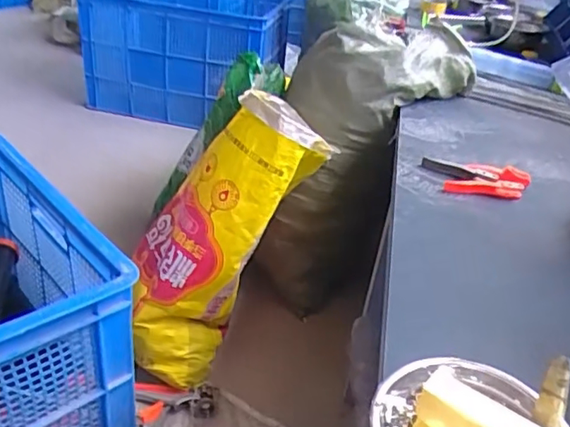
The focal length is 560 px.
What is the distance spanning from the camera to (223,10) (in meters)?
1.606

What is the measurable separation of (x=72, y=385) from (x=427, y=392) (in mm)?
526

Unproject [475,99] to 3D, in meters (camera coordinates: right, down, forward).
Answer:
(0.408, -0.245, 1.206)

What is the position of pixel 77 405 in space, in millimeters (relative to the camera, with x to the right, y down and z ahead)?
(-295, 274, 799)

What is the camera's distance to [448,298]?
2.163ft

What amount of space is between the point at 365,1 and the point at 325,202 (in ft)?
2.496

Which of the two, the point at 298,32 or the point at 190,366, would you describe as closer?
the point at 190,366

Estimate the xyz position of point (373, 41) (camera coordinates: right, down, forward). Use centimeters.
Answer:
(18.4, -35.9, 116.7)

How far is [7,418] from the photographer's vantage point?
0.721 metres

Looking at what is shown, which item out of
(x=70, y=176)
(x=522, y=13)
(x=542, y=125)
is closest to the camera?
(x=542, y=125)

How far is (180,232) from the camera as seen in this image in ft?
3.501

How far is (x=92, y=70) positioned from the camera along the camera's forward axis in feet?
6.893

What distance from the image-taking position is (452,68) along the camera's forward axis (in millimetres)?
1191

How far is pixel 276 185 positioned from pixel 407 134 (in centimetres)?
26.8

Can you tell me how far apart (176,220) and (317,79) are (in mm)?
399

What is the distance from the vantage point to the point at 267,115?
1.010 meters

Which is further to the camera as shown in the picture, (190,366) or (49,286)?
(190,366)

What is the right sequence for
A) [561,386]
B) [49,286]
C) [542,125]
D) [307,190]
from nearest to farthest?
1. [561,386]
2. [49,286]
3. [542,125]
4. [307,190]

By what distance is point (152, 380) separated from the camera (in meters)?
1.157

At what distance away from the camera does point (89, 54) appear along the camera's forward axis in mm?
2067

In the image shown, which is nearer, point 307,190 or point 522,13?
point 307,190

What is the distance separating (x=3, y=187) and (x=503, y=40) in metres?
1.339

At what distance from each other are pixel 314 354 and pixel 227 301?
300 mm
